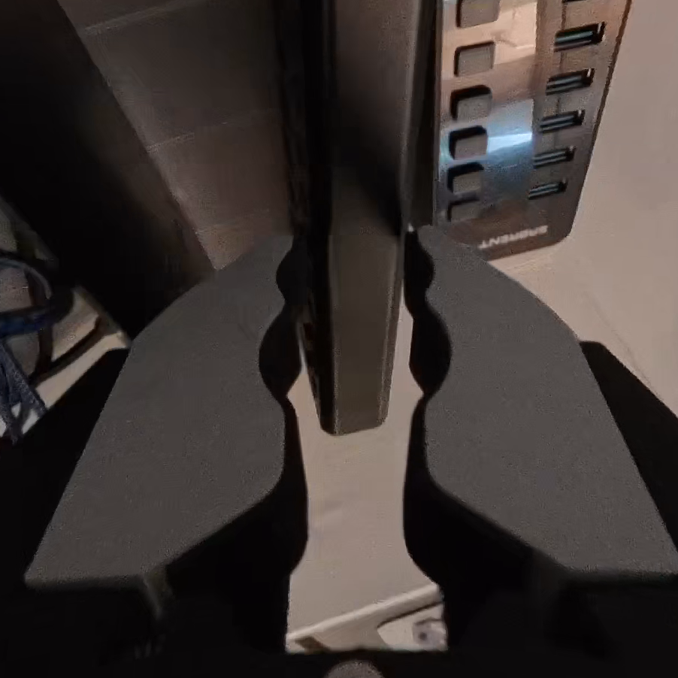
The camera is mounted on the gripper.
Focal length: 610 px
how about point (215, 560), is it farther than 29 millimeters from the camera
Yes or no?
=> yes
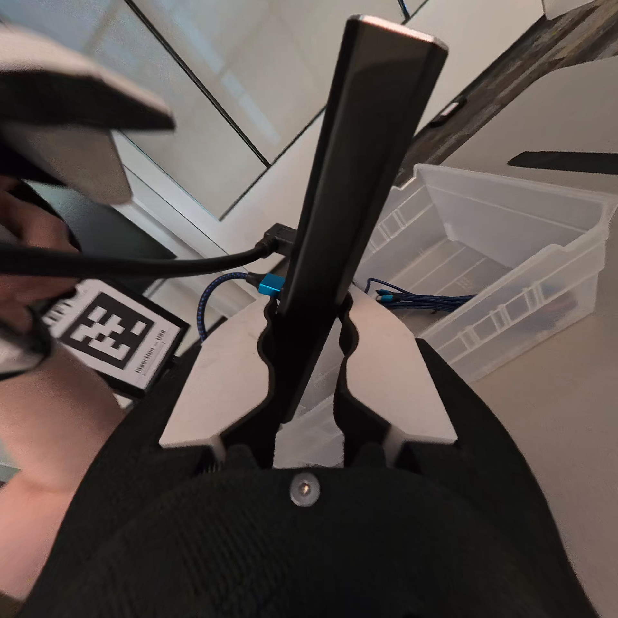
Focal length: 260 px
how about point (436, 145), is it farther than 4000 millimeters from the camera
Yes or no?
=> no
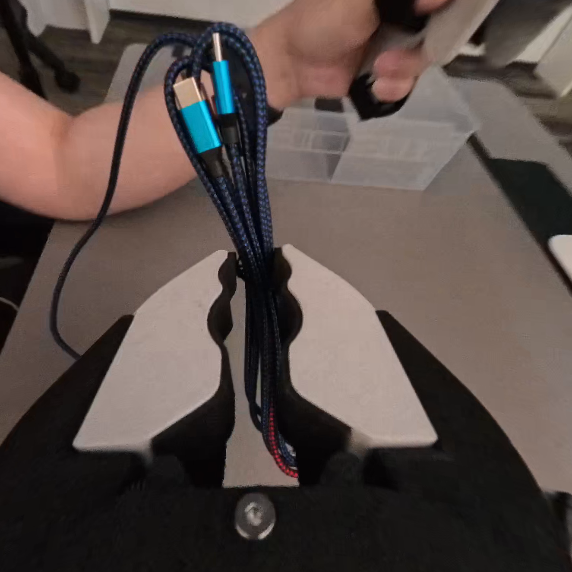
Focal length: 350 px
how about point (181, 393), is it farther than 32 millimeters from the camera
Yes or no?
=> yes
